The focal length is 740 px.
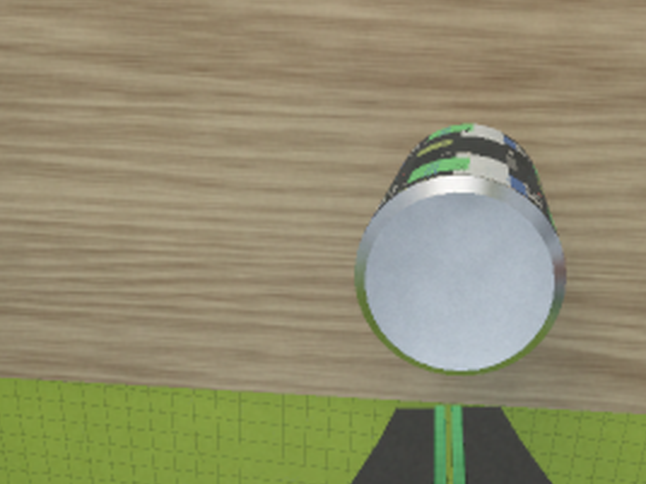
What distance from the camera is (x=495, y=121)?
32.4 centimetres

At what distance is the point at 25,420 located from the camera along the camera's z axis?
1.387 ft

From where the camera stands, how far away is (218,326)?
1.250ft

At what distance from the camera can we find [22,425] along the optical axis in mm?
424

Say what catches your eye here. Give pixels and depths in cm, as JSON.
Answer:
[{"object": "can", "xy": [461, 256], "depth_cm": 21.8}]

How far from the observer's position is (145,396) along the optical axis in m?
0.40

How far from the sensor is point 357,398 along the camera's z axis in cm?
37.8
